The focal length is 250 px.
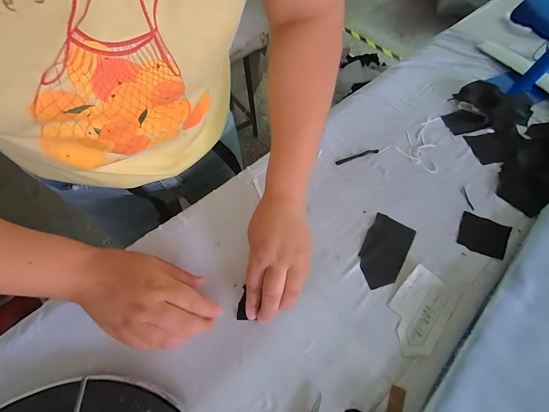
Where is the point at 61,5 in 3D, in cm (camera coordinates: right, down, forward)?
(-11.2, -10.5, 13.2)

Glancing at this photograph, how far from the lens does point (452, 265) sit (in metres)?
0.320

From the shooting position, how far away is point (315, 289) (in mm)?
305

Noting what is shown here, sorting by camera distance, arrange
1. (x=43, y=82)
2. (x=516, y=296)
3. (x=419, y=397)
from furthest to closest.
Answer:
(x=516, y=296)
(x=419, y=397)
(x=43, y=82)

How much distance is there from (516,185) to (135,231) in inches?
25.72

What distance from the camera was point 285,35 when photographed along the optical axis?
0.259 meters

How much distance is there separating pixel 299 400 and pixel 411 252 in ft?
0.712

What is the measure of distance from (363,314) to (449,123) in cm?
35.7

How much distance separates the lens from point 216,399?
25.5 cm

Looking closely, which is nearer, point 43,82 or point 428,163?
point 43,82

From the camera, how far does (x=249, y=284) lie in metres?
0.269

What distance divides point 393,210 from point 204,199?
271 millimetres

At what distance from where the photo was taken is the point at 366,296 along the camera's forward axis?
12.01 inches

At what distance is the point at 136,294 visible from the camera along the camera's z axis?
0.752ft

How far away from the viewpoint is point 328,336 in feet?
0.924

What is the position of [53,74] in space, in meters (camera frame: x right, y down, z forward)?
(-0.131, -0.078, 0.149)

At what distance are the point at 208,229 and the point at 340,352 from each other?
0.219m

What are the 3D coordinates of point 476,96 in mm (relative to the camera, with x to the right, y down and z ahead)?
(363, -196, 451)

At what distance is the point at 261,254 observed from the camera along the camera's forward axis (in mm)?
262

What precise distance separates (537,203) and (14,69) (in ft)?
1.804

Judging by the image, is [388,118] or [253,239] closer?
[253,239]

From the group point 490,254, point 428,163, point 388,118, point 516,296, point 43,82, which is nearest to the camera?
point 43,82

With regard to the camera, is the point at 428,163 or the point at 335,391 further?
the point at 428,163
